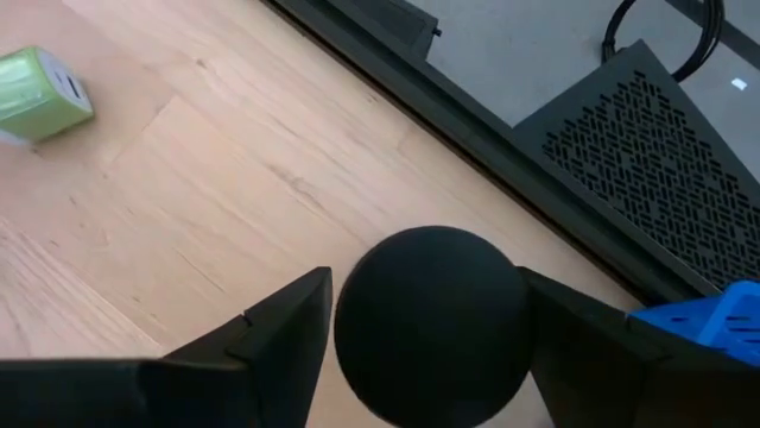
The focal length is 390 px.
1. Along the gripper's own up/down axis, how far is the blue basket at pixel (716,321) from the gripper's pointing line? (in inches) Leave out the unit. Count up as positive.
-1.0
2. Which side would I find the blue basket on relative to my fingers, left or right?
right
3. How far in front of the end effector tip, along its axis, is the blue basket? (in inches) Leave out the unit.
0.6
